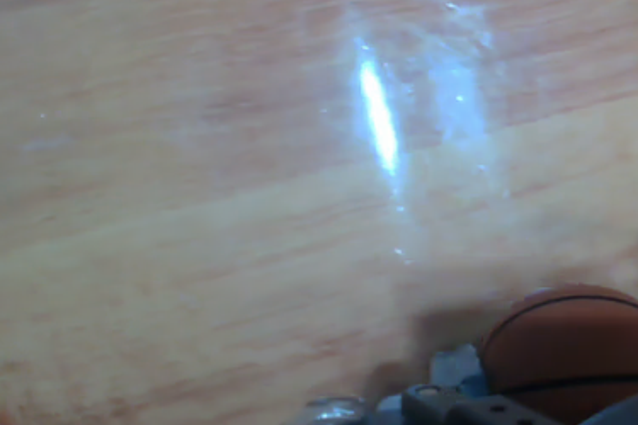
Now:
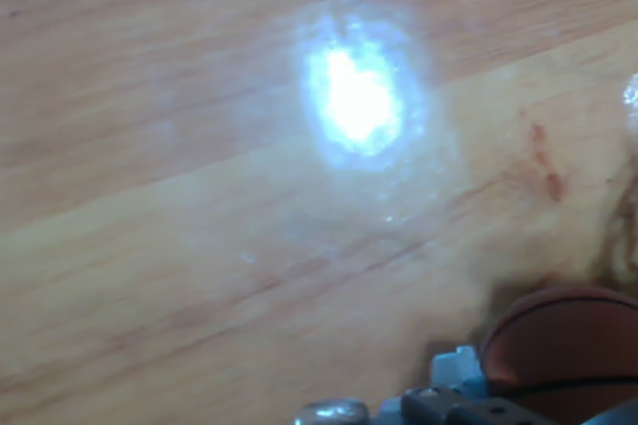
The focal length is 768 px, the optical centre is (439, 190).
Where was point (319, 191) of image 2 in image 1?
[583, 184]
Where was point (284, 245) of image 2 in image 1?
[535, 248]
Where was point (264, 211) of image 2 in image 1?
[514, 204]
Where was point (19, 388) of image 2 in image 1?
[199, 396]
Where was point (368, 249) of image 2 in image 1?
[637, 261]
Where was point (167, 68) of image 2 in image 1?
[414, 20]
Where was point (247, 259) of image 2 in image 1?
[489, 261]
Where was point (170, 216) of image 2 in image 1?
[401, 200]
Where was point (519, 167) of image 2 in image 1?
out of view
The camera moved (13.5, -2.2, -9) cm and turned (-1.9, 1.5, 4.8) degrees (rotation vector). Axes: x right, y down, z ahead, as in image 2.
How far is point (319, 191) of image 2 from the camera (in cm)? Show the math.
In image 1: (583, 184)
Lens distortion: small
Without the rotation = (583, 184) rotated by (1.9, -1.5, -4.8) degrees = (560, 147)
Parallax in x = 560 − 319 = 241 px
Pixels from centre = 560 − 439 = 121 px
Depth = (focal length × move right − pixels from centre × move ahead) / parallax = (768 × 13.5 − 121 × (-9)) / 241 = (10368 − (-1089)) / 241 = 11457 / 241 = 47.5 cm
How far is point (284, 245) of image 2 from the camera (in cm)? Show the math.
In image 1: (535, 248)
Lens distortion: small
Without the rotation = (535, 248) rotated by (1.9, -1.5, -4.8) degrees = (518, 215)
Parallax in x = 518 − 284 = 234 px
Pixels from centre = 518 − 439 = 79 px
Depth = (focal length × move right − pixels from centre × move ahead) / parallax = (768 × 13.5 − 79 × (-9)) / 234 = (10368 − (-711)) / 234 = 11079 / 234 = 47.3 cm
